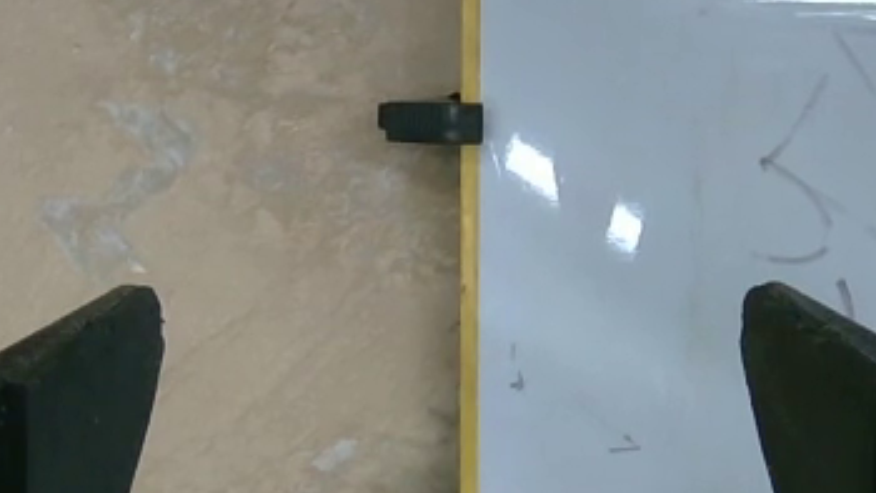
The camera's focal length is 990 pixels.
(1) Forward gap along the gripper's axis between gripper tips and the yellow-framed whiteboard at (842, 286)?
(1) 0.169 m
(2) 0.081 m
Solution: 2
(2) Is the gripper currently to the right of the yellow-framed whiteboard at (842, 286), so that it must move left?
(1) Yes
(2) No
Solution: 2
